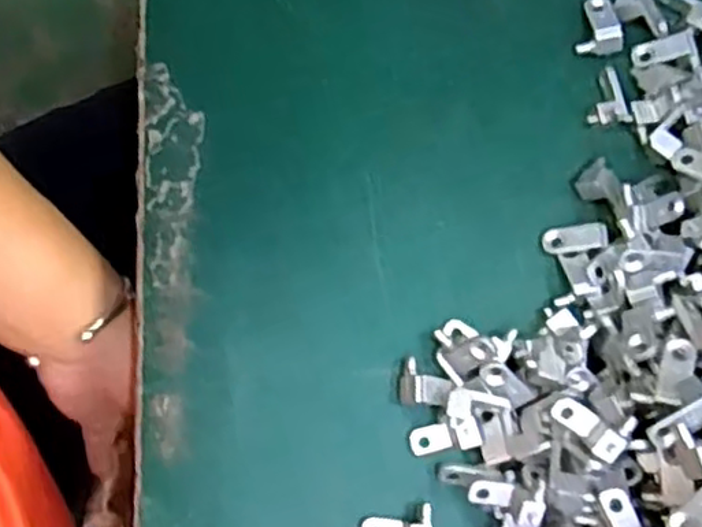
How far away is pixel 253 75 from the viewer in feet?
1.075

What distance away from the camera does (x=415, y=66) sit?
338 millimetres

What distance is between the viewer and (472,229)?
0.327 m

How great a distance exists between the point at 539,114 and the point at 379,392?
0.128 m

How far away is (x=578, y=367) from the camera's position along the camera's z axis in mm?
302

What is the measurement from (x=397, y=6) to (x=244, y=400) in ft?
0.563

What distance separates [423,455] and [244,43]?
0.174m

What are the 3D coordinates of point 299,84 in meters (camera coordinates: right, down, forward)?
(-0.021, -0.072, 0.331)

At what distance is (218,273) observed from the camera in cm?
30.9

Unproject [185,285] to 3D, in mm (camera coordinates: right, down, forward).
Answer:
(-62, 8, 307)

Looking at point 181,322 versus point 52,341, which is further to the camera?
point 52,341

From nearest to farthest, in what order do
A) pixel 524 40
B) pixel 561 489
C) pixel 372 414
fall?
1. pixel 561 489
2. pixel 372 414
3. pixel 524 40

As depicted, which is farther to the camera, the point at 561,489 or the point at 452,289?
the point at 452,289

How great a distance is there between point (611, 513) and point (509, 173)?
0.130 meters

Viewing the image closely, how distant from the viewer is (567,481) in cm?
28.1

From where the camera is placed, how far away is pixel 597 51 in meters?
0.341

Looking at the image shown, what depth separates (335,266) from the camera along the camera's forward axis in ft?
1.035

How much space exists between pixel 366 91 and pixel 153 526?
0.604 feet

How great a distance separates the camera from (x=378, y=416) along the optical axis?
0.307m

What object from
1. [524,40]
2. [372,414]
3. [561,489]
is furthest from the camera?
[524,40]

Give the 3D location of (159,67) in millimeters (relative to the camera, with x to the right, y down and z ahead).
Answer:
(-76, -78, 322)

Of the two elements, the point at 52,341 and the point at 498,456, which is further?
the point at 52,341

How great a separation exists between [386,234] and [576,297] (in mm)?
73
